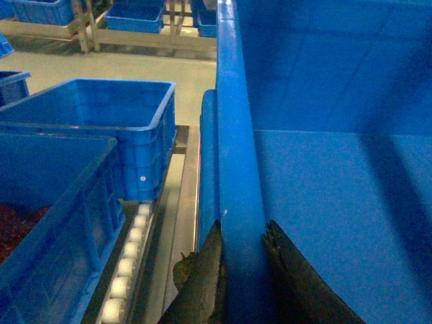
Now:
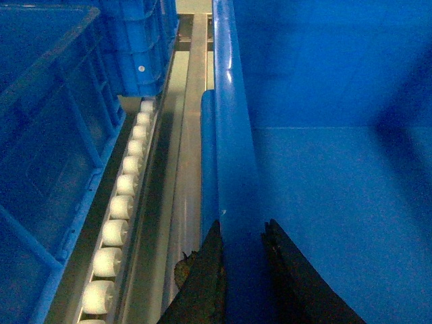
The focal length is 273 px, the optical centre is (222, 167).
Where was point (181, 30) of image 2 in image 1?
[177, 138]
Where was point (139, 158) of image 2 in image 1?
[133, 260]
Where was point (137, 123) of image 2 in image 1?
[134, 226]
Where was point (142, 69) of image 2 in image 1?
[143, 178]
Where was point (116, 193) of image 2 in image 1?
[109, 296]
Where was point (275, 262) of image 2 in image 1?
on the gripper
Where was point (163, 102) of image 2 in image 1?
[158, 203]
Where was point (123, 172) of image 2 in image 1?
[117, 274]
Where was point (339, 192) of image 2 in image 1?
hidden
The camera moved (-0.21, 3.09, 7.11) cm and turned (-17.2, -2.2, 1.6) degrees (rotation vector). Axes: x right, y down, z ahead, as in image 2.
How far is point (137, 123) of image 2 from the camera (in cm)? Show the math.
Same point in image 1: (134, 226)
Lens distortion: small
With the camera's turn undone = (134, 226) rotated by (17.2, 2.2, -1.6) degrees = (148, 145)
Disparity in y = 145 - 123 = 22 px
Pixels from centre = 145 - 167 = -22 px
Depth = (focal length × move down - pixels from centre × move ahead) / disparity = (273 × 3.09 - (-22) × 7.11) / 22 = (843.57 - (-156.42)) / 22 = 999.99 / 22 = 45.5 cm
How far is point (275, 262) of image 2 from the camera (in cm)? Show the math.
Same point in image 1: it moves with the camera, so can't triangulate
Depth ≈ 7.7 cm
